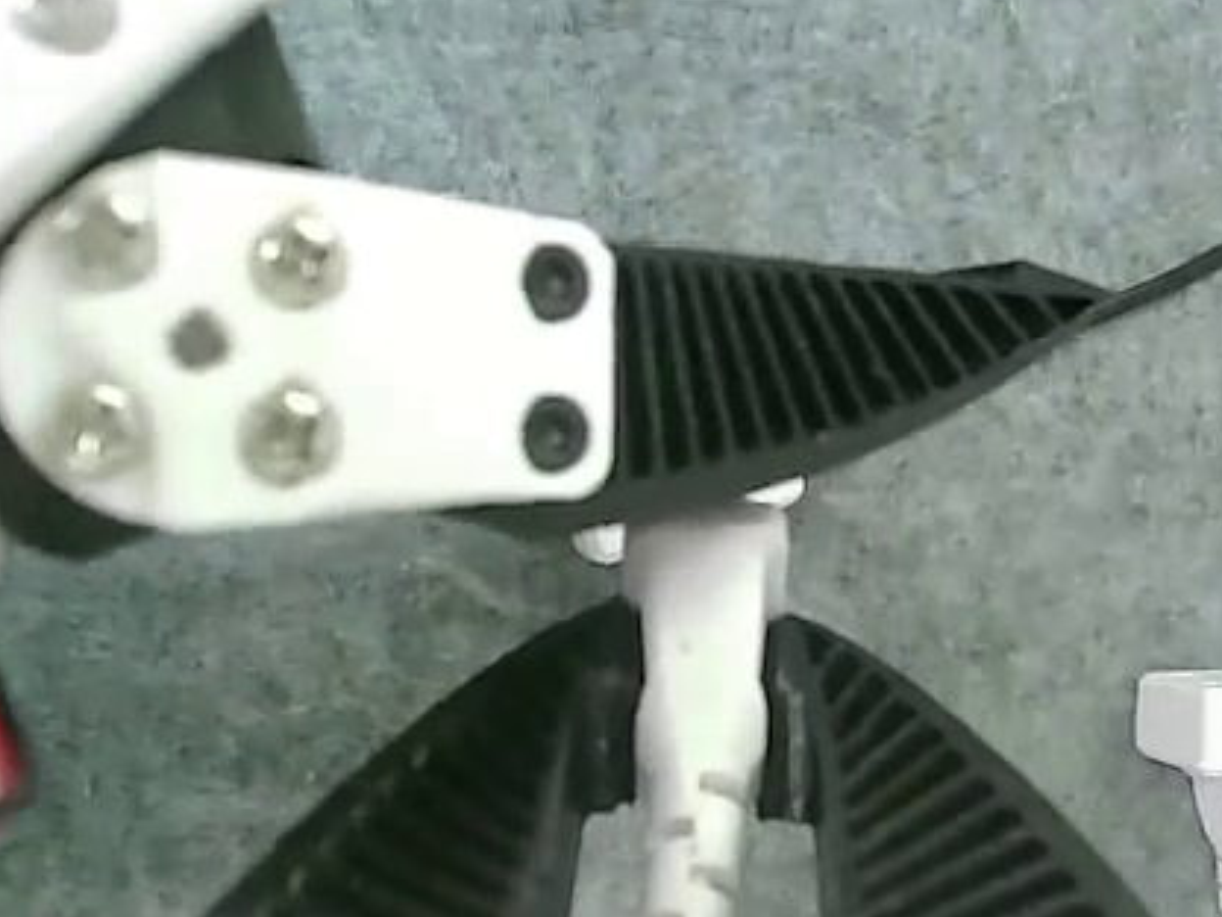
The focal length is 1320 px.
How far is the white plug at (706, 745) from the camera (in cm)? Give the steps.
Actual size ≈ 1.2 cm
Edges: (635, 745), (765, 745)
Size in the image = 765 - 635 = 130 px
Depth = focal length * actual size / size in the image = 1320 * 1.2 / 130 = 12.2 cm
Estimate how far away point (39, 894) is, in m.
0.254
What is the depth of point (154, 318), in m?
0.069
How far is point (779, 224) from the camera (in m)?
0.300
